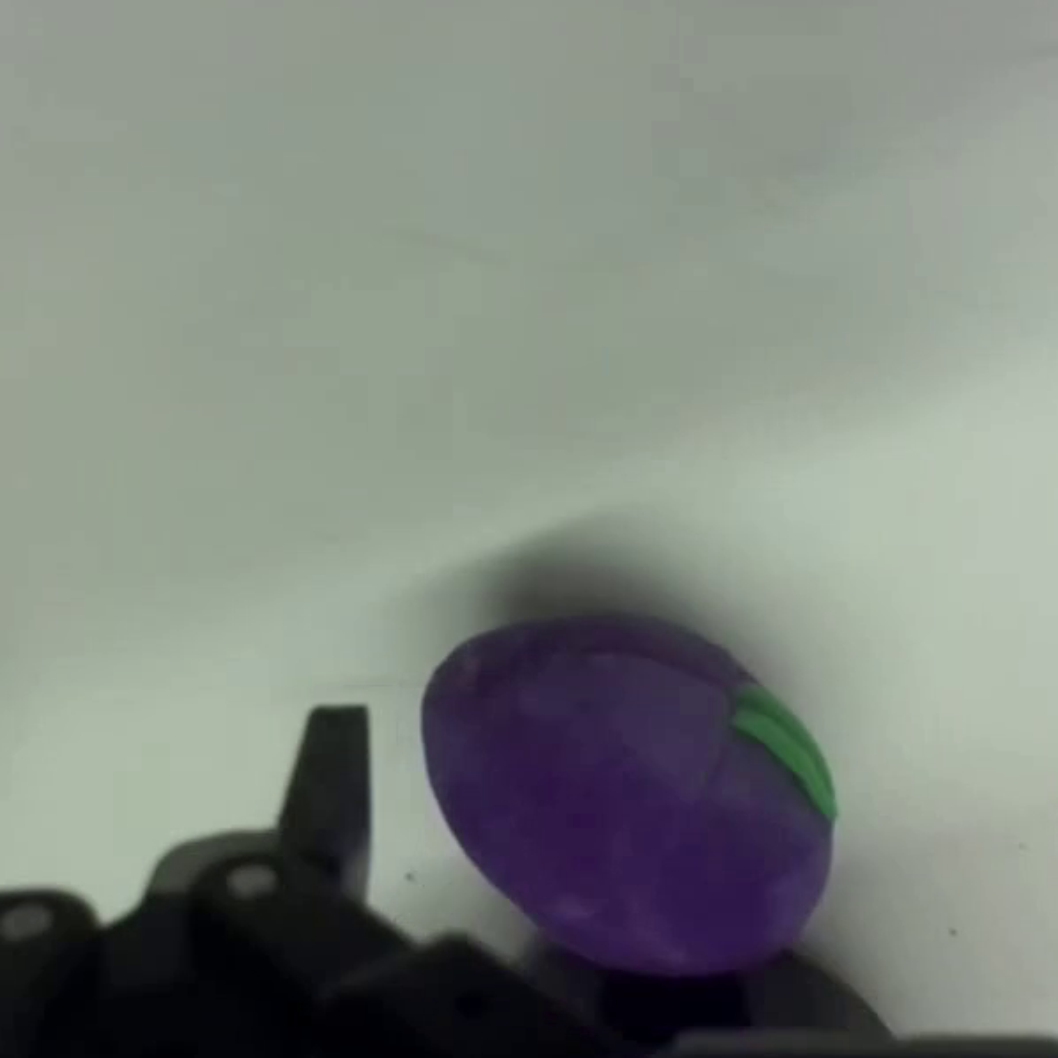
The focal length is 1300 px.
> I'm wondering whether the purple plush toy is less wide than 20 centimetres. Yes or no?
Yes.
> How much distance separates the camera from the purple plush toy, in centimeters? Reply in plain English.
Somewhere near 24.8 centimetres.
